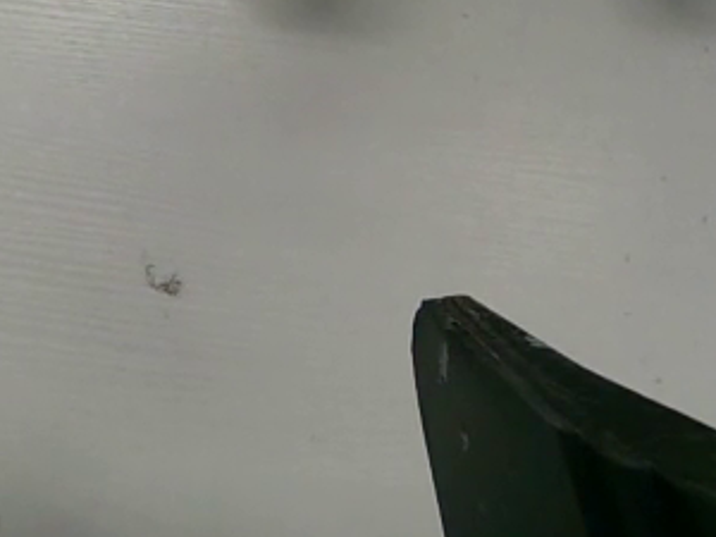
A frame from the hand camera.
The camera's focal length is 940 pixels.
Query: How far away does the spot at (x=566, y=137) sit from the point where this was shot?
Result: 16.1 inches
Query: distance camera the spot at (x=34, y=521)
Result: 14.3 inches
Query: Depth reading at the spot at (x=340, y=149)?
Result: 15.2 inches
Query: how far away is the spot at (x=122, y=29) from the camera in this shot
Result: 14.4 inches
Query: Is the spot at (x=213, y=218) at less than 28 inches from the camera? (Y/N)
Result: Y
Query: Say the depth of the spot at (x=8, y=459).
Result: 14.2 inches
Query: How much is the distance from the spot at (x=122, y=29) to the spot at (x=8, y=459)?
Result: 7.0 inches
